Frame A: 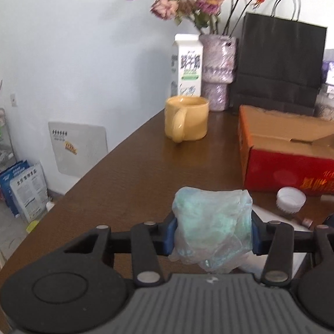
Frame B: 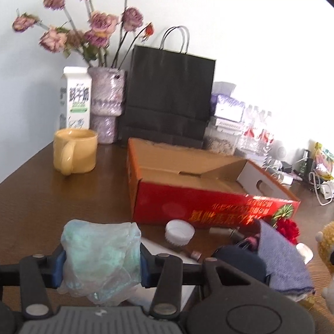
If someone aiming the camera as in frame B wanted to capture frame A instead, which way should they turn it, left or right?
Left.
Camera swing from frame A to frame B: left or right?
Right.
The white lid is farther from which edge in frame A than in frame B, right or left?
Left.
